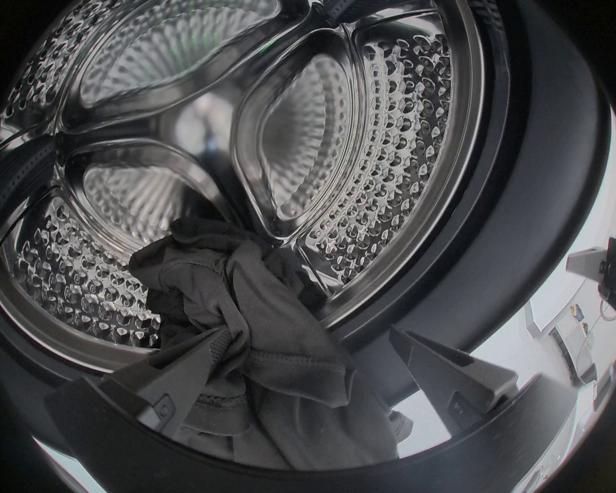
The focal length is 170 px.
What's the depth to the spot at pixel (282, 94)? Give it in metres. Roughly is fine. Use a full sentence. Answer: The estimated depth of the spot at pixel (282, 94) from the camera is 0.17 metres.
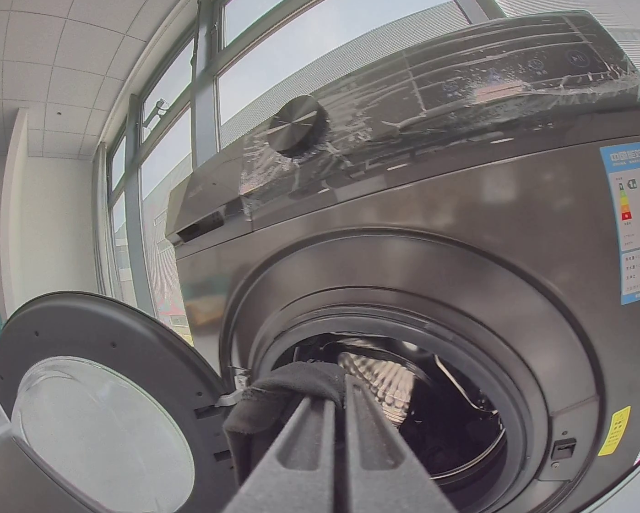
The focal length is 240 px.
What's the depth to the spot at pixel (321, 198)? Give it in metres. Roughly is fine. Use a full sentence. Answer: The estimated depth of the spot at pixel (321, 198) from the camera is 0.20 metres.
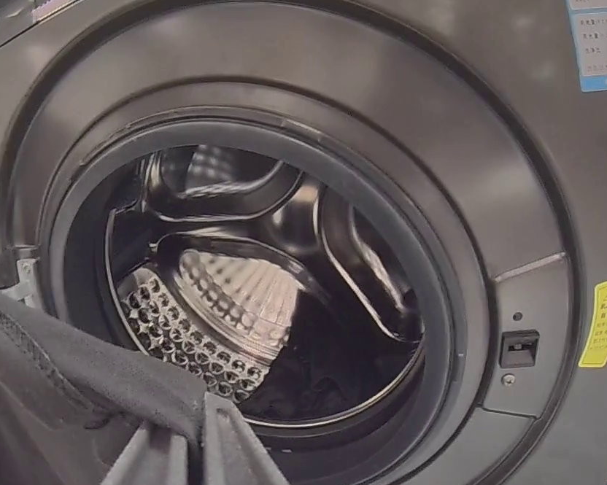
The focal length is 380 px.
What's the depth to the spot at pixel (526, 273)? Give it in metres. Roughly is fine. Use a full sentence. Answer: The estimated depth of the spot at pixel (526, 273) from the camera is 0.20 metres.
